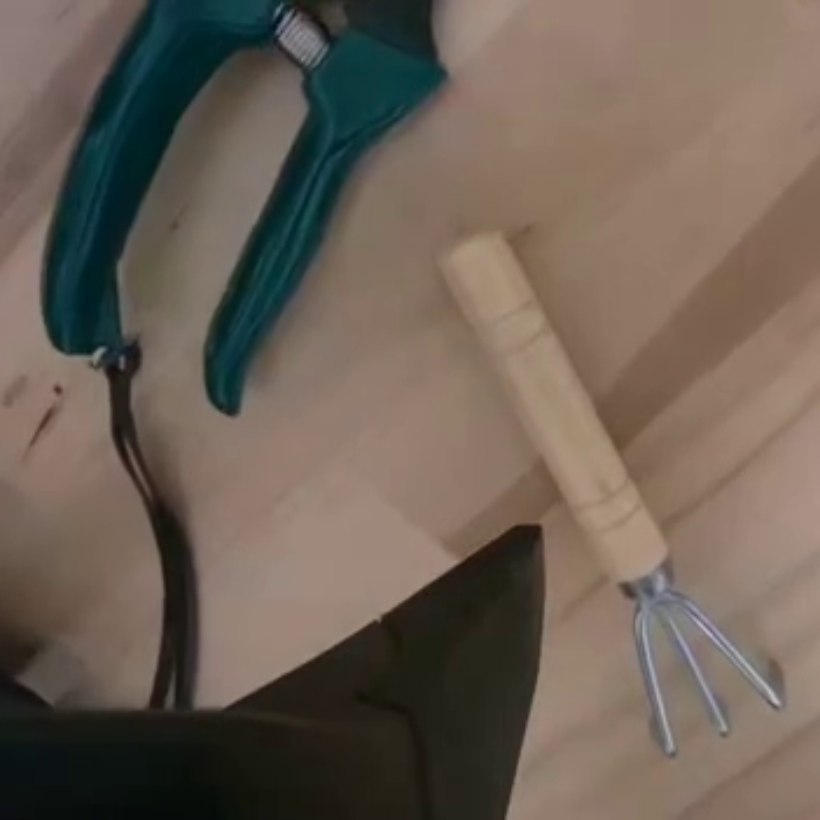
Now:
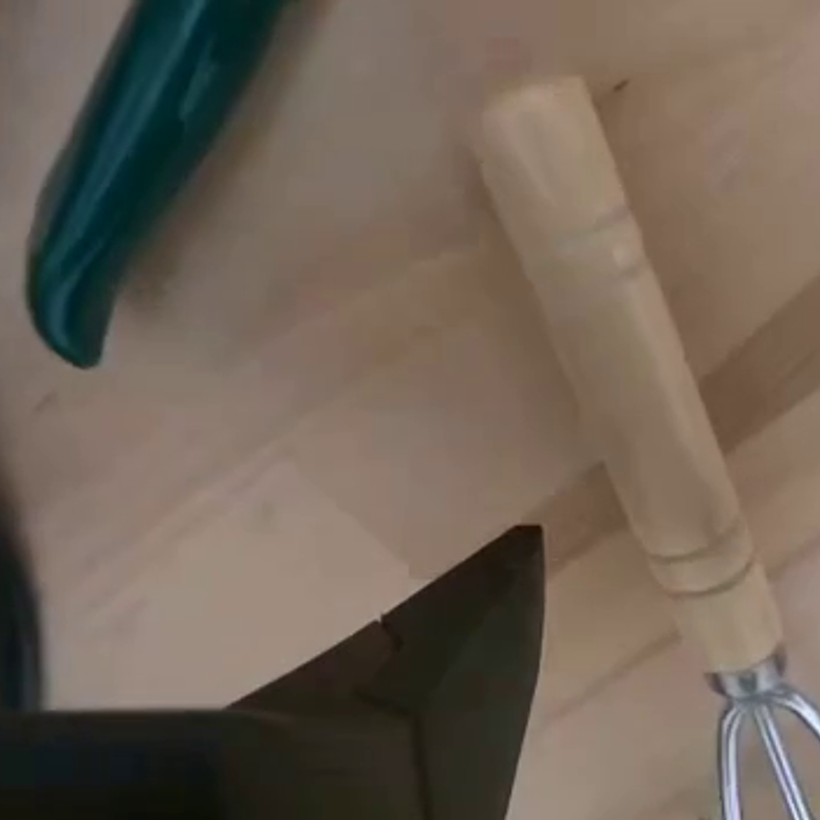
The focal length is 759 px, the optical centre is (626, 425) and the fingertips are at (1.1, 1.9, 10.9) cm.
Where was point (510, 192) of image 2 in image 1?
[464, 298]
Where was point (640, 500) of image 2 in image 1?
[562, 475]
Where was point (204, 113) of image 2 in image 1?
[297, 268]
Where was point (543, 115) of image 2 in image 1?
[479, 255]
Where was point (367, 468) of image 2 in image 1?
[396, 467]
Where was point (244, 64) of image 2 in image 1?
[318, 234]
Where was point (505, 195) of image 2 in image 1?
[462, 299]
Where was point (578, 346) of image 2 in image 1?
[512, 381]
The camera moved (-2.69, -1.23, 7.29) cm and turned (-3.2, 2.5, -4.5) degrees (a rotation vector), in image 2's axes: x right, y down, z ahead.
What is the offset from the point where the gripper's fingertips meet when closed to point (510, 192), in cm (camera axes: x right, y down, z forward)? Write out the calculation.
Same point in image 1: (464, 298)
Lens distortion: small
Corrected for the turn = (464, 298) rotated by (3.2, -2.5, 4.5) degrees = (439, 239)
Parallax in x = 439 - 510 = -71 px
Pixels from centre = 439 - 626 = -187 px
Depth = (focal length * move right - pixels from centre * move ahead) / parallax = (759 * (-2.69) - (-187) * 7.29) / (-71) = (-2041.71 - (-1363.23)) / (-71) = -678.48 / (-71) = 9.6 cm
Right of the camera = (x - centre x) * depth / focal length = (510 - 626) * 9.6 / 759 = -1.5 cm
Down from the camera = (y - centre y) * depth / focal length = (192 - 425) * 9.6 / 759 = -2.9 cm
Offset = (right, down, depth) - fingertips = (-1.5, -2.9, 9.6) - (1.1, 1.9, 10.9) = (-2.6, -4.8, -1.3) cm
Would the fingertips close on that exact spot? no
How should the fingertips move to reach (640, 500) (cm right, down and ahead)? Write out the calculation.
Same point in image 1: (562, 475)
Lens distortion: small
Corrected for the turn = (562, 475) rotated by (3.2, -2.5, 4.5) degrees = (527, 426)
Parallax in x = 527 - 640 = -113 px
Pixels from centre = 527 - 626 = -99 px
Depth = (focal length * move right - pixels from centre * move ahead) / parallax = (759 * (-2.69) - (-99) * 7.29) / (-113) = (-2041.71 - (-721.71)) / (-113) = -1320 / (-113) = 11.7 cm
Right of the camera = (x - centre x) * depth / focal length = (640 - 626) * 11.7 / 759 = 0.2 cm
Down from the camera = (y - centre y) * depth / focal length = (500 - 425) * 11.7 / 759 = 1.2 cm
Offset = (right, down, depth) - fingertips = (0.2, 1.2, 11.7) - (1.1, 1.9, 10.9) = (-0.9, -0.7, 0.8) cm
Would the fingertips close on that exact spot? maybe
